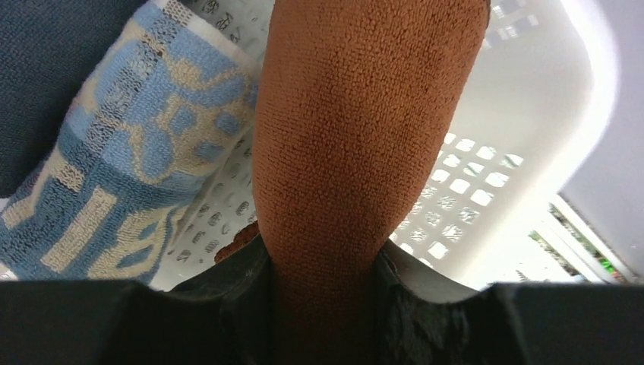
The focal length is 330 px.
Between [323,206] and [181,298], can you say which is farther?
[323,206]

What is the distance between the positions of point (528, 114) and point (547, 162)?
29 millimetres

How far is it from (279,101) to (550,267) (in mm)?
302

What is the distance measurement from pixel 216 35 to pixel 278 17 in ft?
0.171

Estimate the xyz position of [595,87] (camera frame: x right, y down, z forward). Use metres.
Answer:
(0.114, -0.042, 0.138)

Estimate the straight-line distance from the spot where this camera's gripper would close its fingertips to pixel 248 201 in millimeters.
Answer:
72

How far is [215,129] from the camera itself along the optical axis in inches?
5.35

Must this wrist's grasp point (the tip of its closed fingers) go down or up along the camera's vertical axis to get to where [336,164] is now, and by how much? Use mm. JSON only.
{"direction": "up", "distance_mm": 23}

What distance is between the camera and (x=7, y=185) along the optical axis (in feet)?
0.422

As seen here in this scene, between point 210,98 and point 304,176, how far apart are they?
0.068 meters

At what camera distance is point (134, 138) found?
0.412 ft

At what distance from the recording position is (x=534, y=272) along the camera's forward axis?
28.1 centimetres

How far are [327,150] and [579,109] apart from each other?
0.128 m

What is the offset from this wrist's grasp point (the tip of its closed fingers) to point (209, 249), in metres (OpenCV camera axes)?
(-0.072, 0.023, 0.058)

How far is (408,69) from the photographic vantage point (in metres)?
0.080

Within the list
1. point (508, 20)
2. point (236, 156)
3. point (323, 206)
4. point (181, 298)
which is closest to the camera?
point (181, 298)

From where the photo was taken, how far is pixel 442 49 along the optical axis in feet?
0.268

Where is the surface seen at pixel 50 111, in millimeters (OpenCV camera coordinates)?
(-107, -29, 127)

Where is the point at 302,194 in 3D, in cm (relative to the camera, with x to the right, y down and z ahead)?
(-0.6, 0.2, 8.8)

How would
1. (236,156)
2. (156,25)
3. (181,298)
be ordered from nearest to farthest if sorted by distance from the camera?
(181,298)
(156,25)
(236,156)

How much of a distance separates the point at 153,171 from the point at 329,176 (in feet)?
0.262

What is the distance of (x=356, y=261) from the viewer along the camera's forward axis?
94mm

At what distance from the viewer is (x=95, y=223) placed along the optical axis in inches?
4.95

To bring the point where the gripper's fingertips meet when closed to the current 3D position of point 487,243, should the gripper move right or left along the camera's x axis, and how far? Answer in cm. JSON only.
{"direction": "right", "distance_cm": 7.7}

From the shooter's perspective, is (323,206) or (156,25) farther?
(156,25)

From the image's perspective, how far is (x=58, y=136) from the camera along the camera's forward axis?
126 millimetres

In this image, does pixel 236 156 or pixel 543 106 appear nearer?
pixel 543 106
